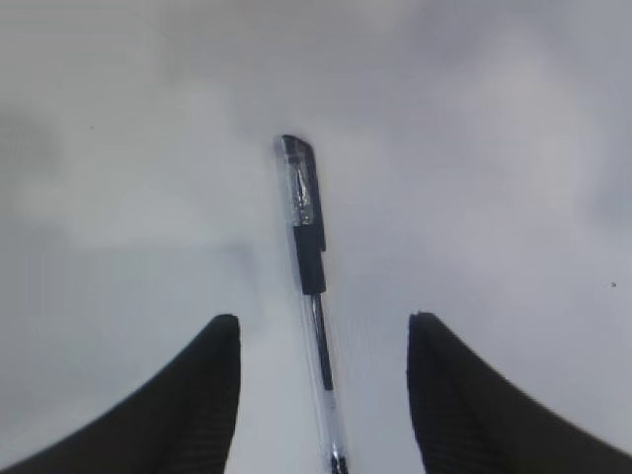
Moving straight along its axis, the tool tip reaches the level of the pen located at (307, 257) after 3 in.
